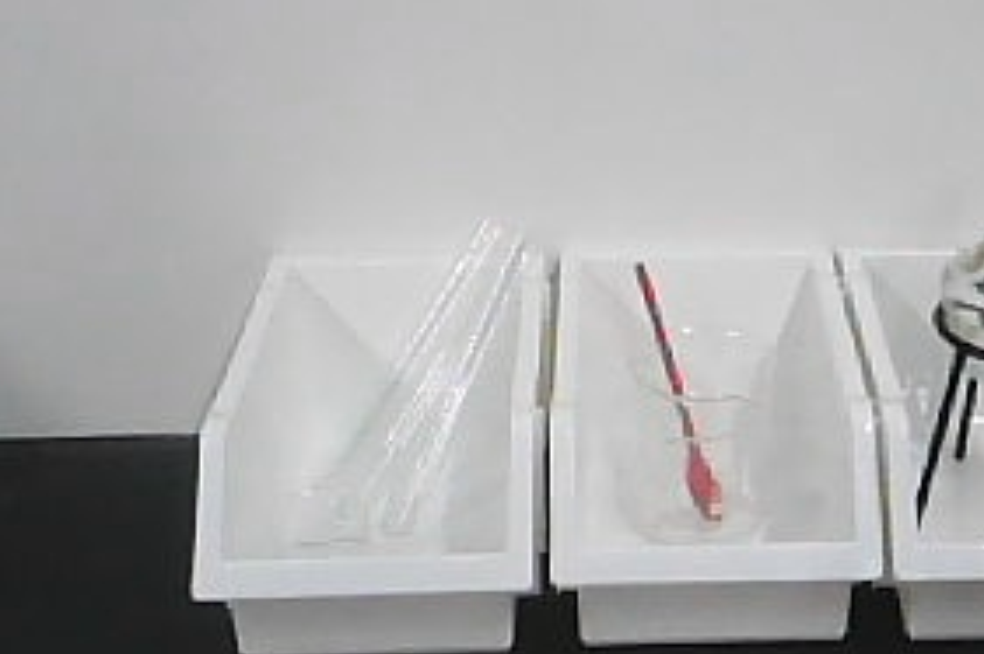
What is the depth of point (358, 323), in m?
0.973
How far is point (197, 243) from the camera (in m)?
0.962
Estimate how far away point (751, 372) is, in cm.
98.0
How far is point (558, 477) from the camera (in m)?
0.808
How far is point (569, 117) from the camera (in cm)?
94.5
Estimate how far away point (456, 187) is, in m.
0.960
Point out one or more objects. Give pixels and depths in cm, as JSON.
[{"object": "clear glass tubes", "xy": [439, 382], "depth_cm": 96.6}, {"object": "glass beaker in bin", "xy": [695, 449], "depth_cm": 92.3}]
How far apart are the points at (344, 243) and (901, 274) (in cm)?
31.5
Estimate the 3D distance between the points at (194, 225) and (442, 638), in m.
0.290
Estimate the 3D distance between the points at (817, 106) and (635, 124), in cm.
10.1
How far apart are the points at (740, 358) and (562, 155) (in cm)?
15.4
